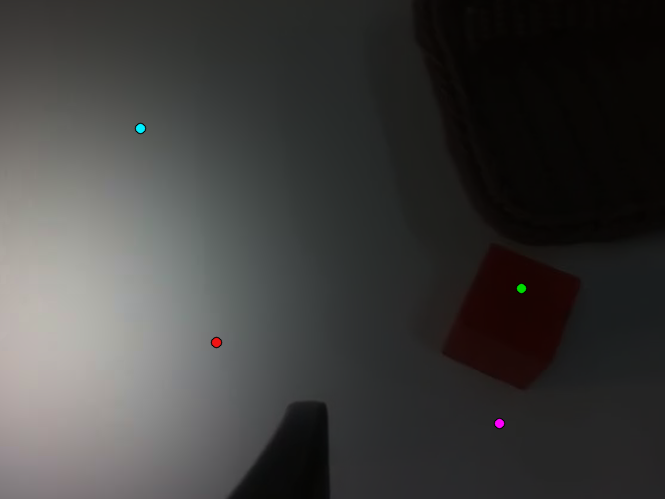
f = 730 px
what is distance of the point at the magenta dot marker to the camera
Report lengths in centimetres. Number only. 37.5
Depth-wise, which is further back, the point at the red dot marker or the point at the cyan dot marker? point at the cyan dot marker
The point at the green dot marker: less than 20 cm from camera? no
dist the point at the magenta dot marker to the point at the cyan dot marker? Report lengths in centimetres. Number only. 27.2
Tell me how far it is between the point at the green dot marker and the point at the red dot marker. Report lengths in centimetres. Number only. 16.0
